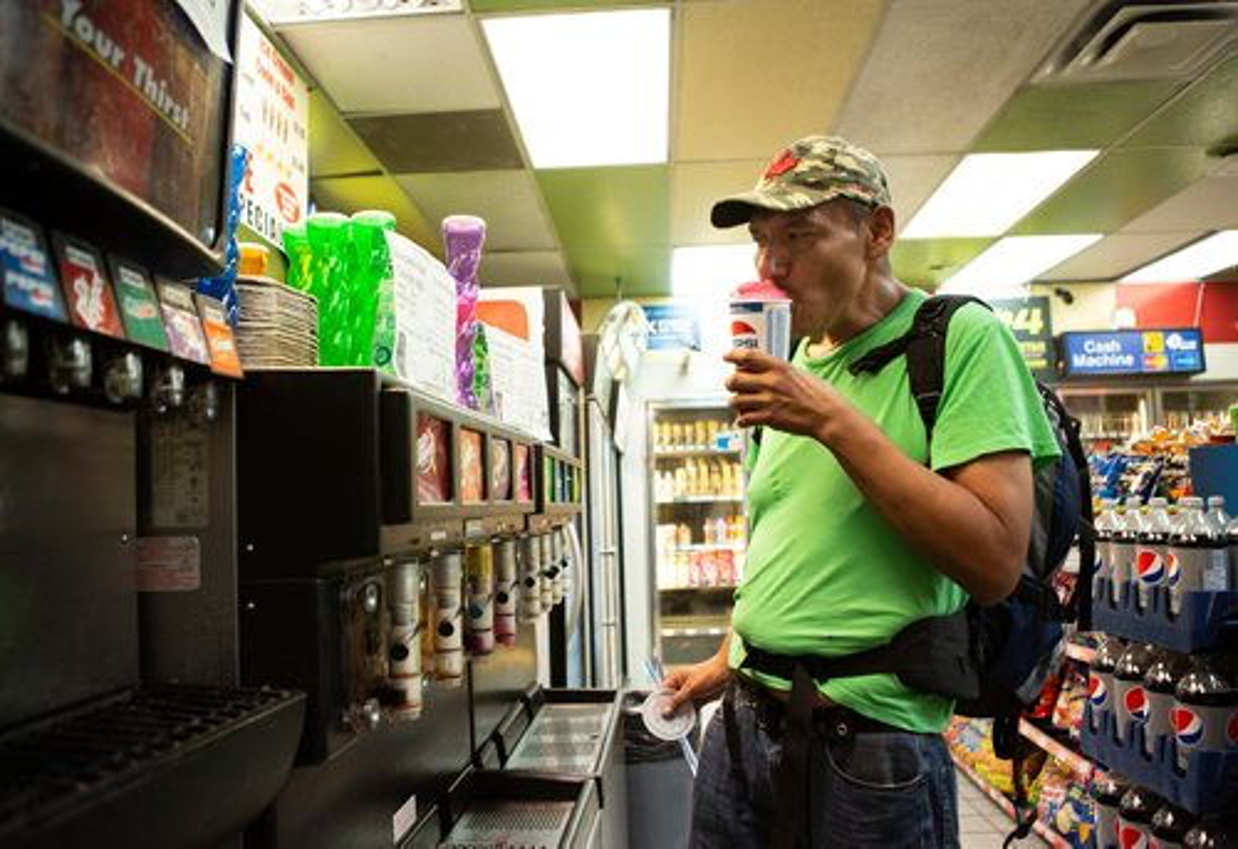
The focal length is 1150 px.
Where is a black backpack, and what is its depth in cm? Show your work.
Pixel: (1033, 602)
Opposite edges: (969, 300), (1023, 835)
Size in pixels = sqrt((1023 - 969)^2 + (835 - 300)^2) = 538 px
Actual size ≈ 72.7 cm
Depth = focal length * actual size / size in pixels = 1150 * 72.7 / 538 = 155.4 cm
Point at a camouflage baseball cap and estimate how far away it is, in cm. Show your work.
Pixel: (808, 181)
Opposite edges: (714, 206), (877, 162)
Size in pixels = sqrt((877 - 714)^2 + (206 - 162)^2) = 169 px
Actual size ≈ 22.4 cm
Depth = focal length * actual size / size in pixels = 1150 * 22.4 / 169 = 152.4 cm
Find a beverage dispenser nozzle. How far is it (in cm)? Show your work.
Pixel: (404, 639)
Opposite edges: (404, 563), (404, 719)
Size in pixels = 719 - 563 = 156 px
Actual size ≈ 19.6 cm
Depth = focal length * actual size / size in pixels = 1150 * 19.6 / 156 = 144.5 cm
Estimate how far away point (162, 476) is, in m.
1.304
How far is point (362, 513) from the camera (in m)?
1.305
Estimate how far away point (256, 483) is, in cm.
131.9
